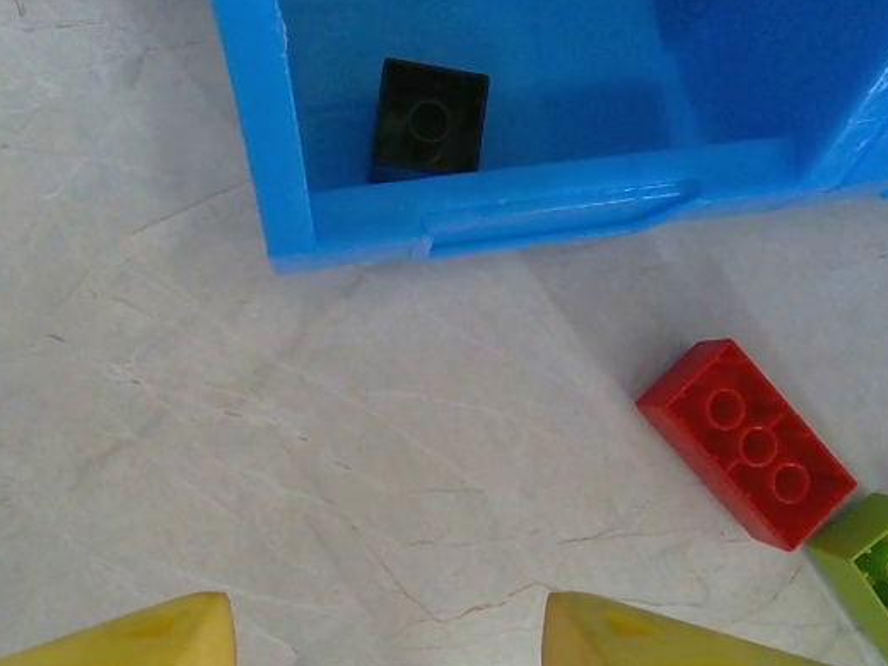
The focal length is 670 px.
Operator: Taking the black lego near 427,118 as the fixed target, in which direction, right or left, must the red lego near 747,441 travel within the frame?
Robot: Left
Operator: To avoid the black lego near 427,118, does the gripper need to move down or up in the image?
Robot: Down
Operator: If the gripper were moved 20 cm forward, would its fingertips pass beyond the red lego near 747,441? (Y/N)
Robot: Y
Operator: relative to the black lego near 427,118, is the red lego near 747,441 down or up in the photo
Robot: Down
